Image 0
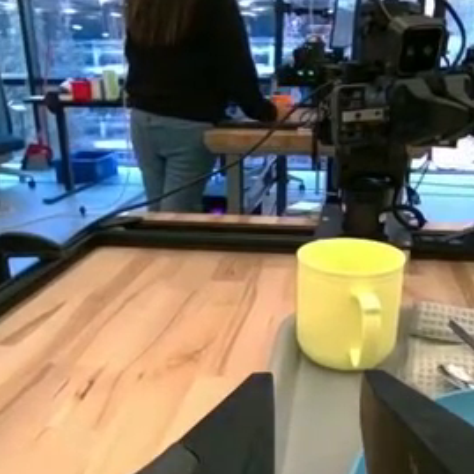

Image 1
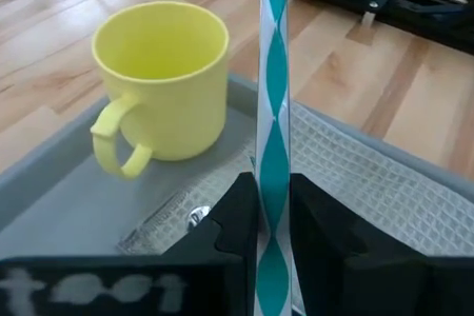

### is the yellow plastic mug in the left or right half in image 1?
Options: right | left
left

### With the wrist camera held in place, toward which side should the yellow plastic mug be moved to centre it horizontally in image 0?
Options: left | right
left

